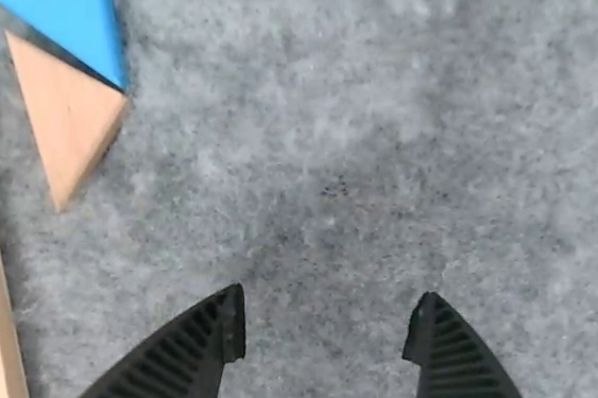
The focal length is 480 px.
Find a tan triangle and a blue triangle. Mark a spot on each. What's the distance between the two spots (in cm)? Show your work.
Tan triangle: at (74, 110), depth ~ 12.3 cm
Blue triangle: at (67, 4), depth ~ 12.1 cm
Difference across the image ~ 2.6 cm
Depth difference = 12.3 - 12.1 = 0.2 cm
Distance = sqrt(difference across the image**2 + depth difference**2) = sqrt(2.6**2 + 0.2**2) = 2.6 cm
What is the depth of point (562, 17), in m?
0.135
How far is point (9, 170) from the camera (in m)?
0.132
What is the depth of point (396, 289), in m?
0.139
